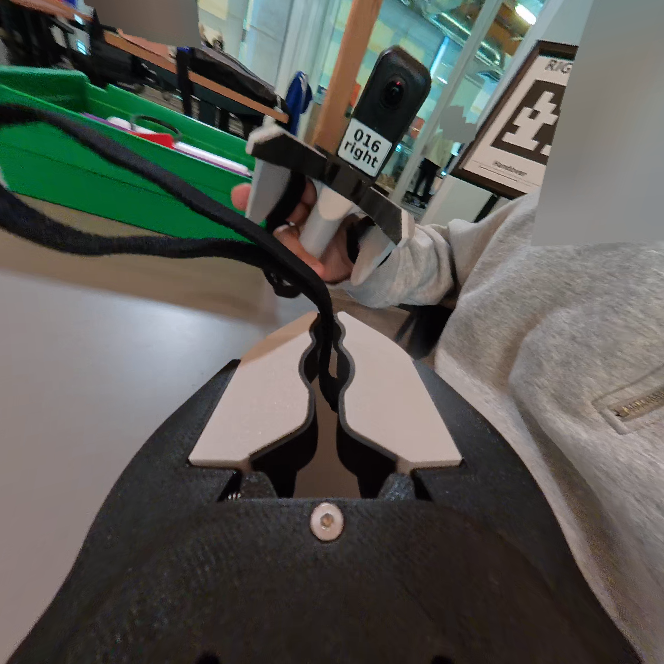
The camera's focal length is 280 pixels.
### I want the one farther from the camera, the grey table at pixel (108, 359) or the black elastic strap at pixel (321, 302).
grey table

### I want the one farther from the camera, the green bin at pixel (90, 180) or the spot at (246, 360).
green bin at pixel (90, 180)

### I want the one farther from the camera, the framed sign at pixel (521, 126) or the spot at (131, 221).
framed sign at pixel (521, 126)

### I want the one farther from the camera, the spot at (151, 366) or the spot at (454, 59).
spot at (454, 59)

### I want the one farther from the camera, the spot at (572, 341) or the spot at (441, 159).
spot at (441, 159)

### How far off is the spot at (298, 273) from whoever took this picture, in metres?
0.117

